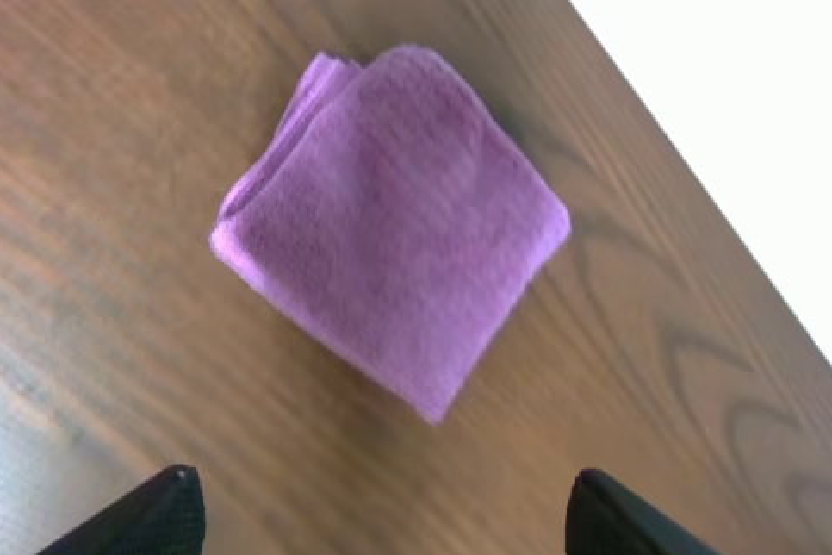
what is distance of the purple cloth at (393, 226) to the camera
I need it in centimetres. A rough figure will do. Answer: 24 centimetres
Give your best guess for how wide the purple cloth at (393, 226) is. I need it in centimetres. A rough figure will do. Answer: 14 centimetres
